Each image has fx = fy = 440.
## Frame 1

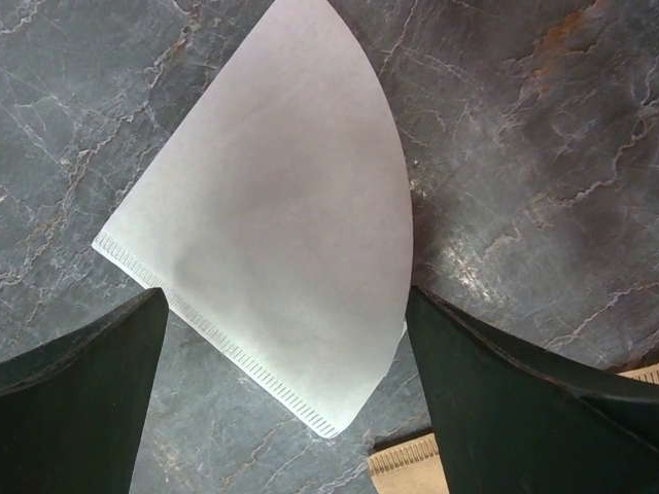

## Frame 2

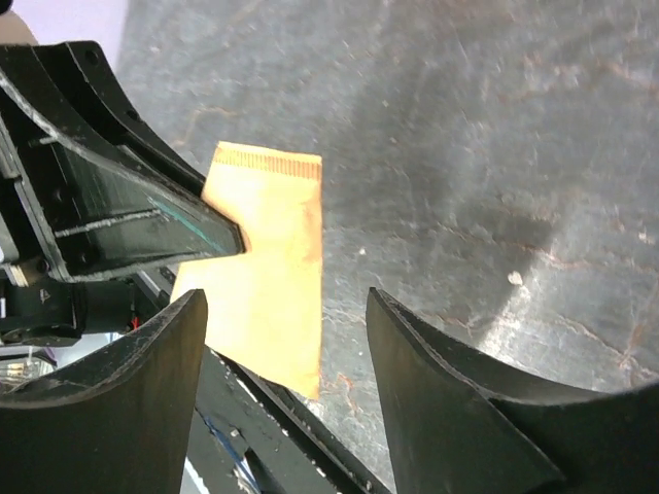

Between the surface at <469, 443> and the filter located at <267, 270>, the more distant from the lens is the filter located at <267, 270>.
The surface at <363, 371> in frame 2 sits 29.1 cm from the camera.
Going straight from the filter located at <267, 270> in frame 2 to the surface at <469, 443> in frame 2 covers 12.7 cm.
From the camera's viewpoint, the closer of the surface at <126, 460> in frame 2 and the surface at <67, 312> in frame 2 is the surface at <126, 460> in frame 2.
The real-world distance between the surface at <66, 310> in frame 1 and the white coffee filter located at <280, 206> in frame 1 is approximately 9.5 cm.
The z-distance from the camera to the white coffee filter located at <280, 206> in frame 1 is 15.3 cm.
